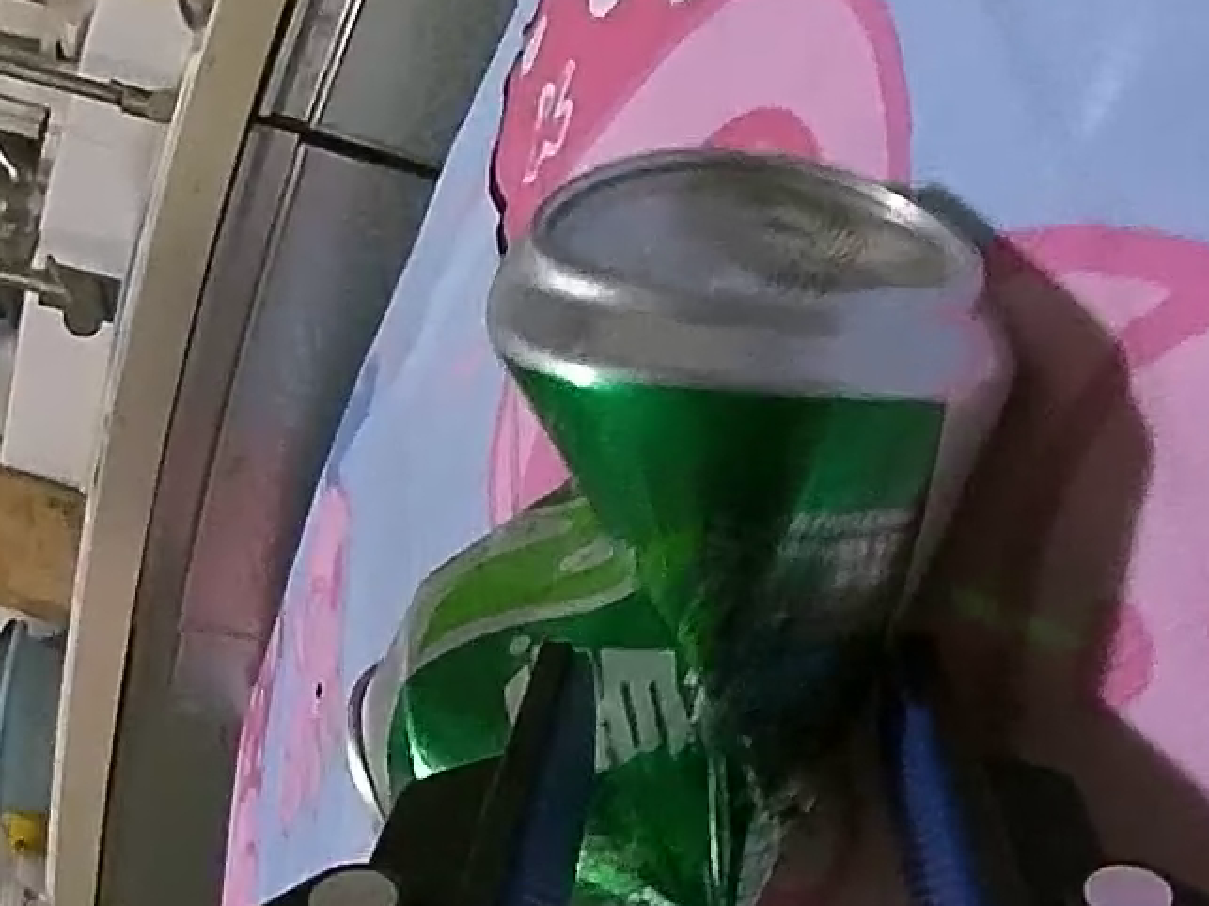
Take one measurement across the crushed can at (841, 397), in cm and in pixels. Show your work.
Actual span ≈ 4.5 cm
Opposite edges: (602, 527), (989, 317)
Span in pixels = √((989 − 602)² + (527 − 317)²) = 440 px
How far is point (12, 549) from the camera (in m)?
1.216
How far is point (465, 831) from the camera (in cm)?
9.1
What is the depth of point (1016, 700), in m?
0.121
